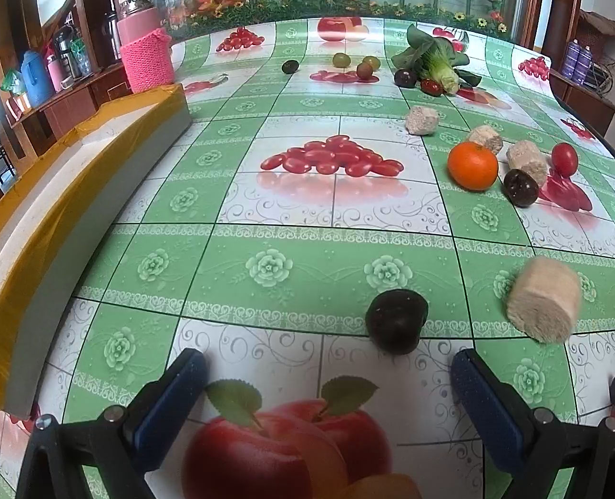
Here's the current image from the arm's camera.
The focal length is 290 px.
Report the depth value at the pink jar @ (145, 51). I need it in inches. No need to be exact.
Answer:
Somewhere near 12 inches.
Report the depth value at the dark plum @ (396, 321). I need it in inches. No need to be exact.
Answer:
Somewhere near 4 inches.
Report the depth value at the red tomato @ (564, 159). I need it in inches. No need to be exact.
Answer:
Somewhere near 7 inches.
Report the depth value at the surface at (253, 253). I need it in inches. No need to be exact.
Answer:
Somewhere near 6 inches.
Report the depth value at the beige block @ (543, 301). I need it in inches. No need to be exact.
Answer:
Somewhere near 4 inches.
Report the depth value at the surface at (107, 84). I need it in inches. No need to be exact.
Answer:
Somewhere near 38 inches.
